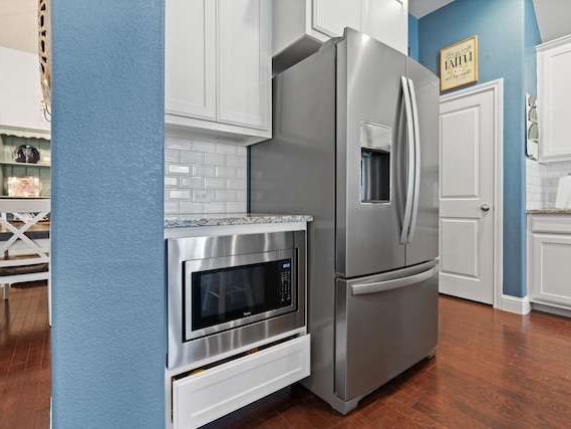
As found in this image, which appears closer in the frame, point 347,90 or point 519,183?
point 347,90

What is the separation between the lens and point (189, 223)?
3.99ft

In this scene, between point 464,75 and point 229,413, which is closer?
point 229,413

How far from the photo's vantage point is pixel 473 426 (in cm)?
143

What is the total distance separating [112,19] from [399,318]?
1.79 metres

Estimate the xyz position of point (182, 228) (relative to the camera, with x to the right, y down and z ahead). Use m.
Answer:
(-0.41, 0.06, 1.22)

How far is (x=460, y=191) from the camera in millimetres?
3313

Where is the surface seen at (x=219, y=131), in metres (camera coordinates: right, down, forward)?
(-0.37, -0.46, 1.71)

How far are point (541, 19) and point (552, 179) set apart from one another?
61.9 inches

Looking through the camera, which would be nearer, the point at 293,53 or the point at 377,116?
the point at 377,116

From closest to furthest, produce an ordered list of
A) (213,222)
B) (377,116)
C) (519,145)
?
1. (213,222)
2. (377,116)
3. (519,145)

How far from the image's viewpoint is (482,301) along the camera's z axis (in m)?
3.19

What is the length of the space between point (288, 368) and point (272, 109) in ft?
4.84

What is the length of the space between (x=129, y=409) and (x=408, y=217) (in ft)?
4.89

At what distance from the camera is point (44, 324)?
2.58 m

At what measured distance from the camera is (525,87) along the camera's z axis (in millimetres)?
2956

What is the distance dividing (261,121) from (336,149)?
0.57m

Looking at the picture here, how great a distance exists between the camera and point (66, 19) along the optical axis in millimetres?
706

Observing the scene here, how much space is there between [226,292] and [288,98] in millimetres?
1144

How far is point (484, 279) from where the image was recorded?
10.4 feet

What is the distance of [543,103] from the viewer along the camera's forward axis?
3094 mm

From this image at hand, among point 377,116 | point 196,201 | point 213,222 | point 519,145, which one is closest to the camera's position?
point 213,222

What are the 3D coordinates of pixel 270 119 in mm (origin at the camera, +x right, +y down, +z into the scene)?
(-95, -581, 1884)
